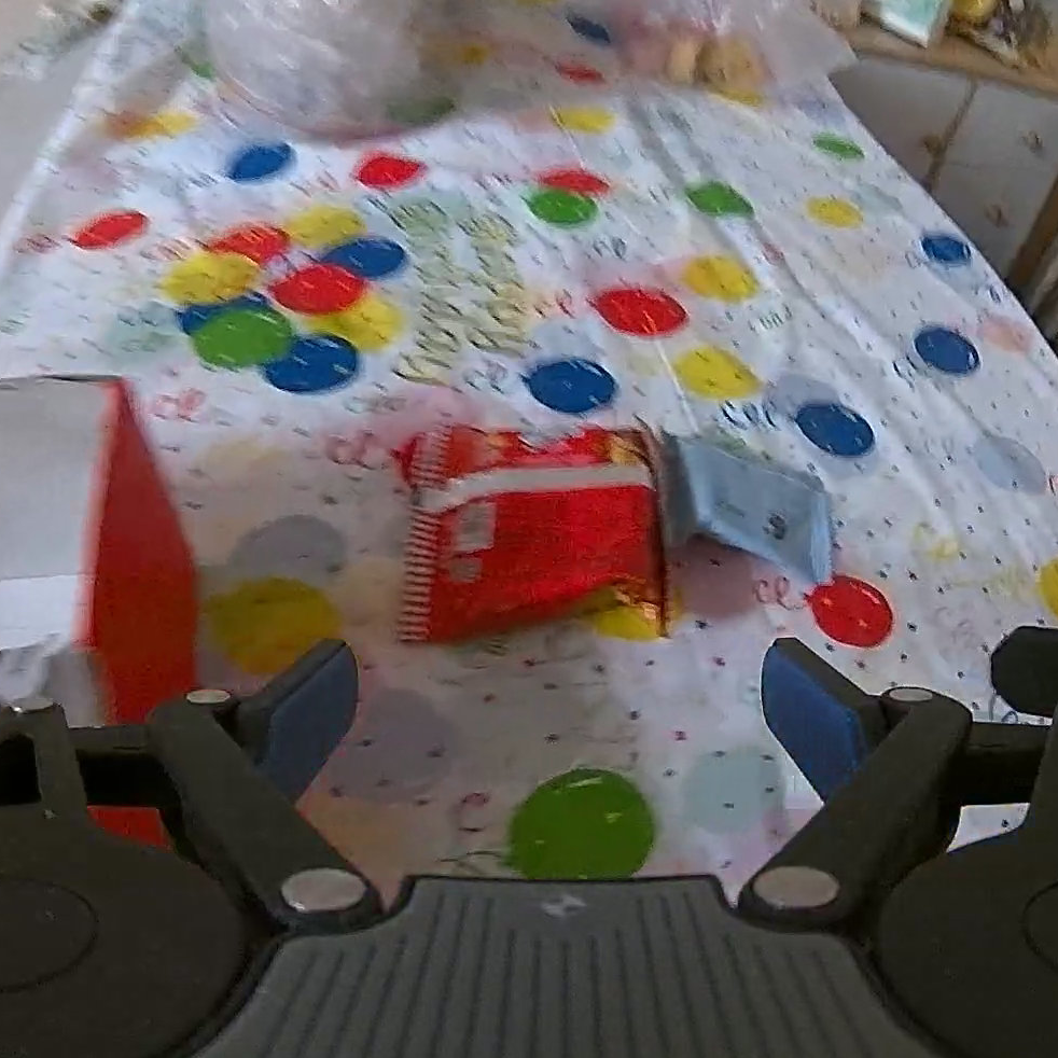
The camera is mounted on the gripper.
Q: Is the blue packet located at <749, 510>'s center x pixel coordinate greater than the red packet located at <539, 545>'s?
A: yes
Q: If this photo were mirrored horizontally, which would appear on the left, the blue packet located at <749, 510> or the red packet located at <539, 545>?
A: the blue packet
